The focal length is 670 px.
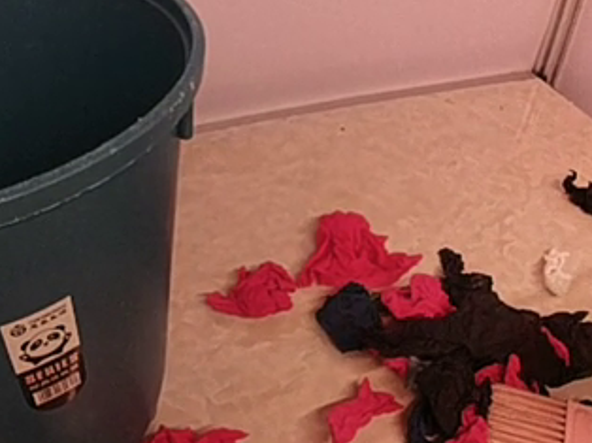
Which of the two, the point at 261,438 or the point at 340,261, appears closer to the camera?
the point at 261,438

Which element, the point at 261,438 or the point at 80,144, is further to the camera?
the point at 261,438

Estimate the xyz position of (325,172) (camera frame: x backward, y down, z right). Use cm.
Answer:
(-68.1, -5.0, 3.0)

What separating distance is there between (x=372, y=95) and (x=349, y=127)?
0.101 metres

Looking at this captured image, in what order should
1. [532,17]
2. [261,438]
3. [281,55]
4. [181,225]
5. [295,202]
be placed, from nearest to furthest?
[261,438]
[181,225]
[295,202]
[281,55]
[532,17]

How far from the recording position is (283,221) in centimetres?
61.6

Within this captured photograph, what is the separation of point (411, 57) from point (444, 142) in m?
0.148

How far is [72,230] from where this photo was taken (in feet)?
0.723

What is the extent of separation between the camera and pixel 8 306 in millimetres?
221

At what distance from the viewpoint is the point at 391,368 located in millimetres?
484

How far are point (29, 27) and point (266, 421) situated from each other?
0.303 meters

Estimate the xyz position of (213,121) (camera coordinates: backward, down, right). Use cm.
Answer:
(-74.0, -11.2, -9.2)

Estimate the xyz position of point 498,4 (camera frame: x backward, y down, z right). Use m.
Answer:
(-0.852, -0.295, 0.279)

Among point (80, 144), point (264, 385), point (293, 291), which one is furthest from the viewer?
point (293, 291)

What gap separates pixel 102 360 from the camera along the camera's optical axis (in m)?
0.288

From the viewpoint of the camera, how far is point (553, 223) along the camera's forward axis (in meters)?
0.664

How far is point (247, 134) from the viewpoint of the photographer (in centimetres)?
71.5

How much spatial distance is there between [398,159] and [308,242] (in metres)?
0.178

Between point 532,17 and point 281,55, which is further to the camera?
point 532,17

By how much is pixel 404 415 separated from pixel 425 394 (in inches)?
0.90

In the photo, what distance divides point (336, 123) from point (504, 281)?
27.7 centimetres

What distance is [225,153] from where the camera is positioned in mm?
686

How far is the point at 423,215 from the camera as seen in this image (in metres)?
0.647
